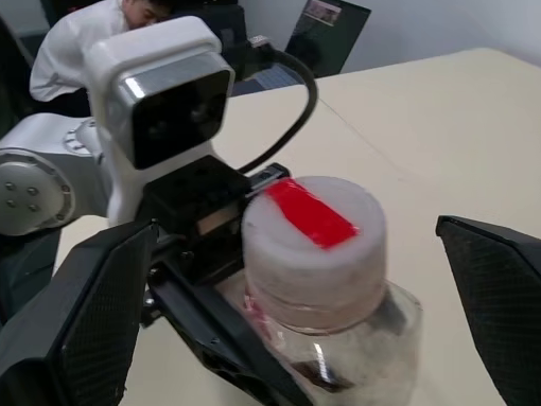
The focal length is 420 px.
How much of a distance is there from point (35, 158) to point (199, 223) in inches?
5.18

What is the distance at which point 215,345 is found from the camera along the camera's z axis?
0.436 feet

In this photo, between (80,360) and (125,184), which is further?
(125,184)

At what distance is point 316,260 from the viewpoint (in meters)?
0.104

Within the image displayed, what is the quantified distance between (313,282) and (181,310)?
61 mm

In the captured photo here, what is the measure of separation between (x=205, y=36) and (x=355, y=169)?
14.14 inches

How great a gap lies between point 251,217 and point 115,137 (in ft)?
0.183

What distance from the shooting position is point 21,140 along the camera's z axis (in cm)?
23.8

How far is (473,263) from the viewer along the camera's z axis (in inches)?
3.54

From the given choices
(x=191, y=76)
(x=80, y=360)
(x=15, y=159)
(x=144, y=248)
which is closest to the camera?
(x=80, y=360)

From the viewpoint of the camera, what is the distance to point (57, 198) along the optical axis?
241 mm

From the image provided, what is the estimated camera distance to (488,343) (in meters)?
0.085

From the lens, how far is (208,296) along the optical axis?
0.486ft

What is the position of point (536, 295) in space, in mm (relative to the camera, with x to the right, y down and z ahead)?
(43, 15, 70)

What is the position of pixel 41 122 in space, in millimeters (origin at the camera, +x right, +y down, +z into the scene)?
(-142, -50, 255)

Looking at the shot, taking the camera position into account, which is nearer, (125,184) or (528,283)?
(528,283)

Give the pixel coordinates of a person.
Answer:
[112, 30]

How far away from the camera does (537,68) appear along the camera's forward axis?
2.240 ft
